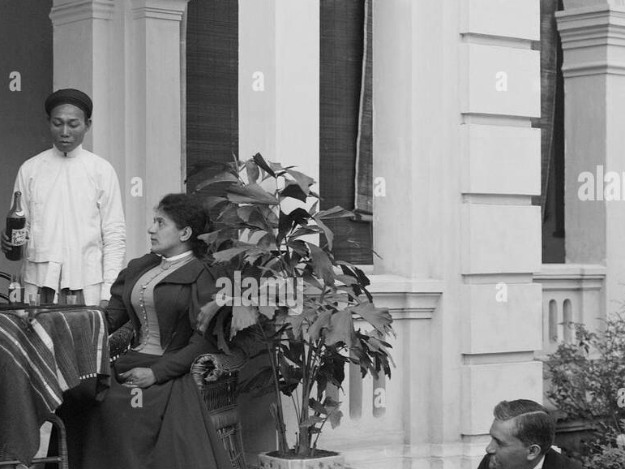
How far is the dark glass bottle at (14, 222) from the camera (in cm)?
684.0
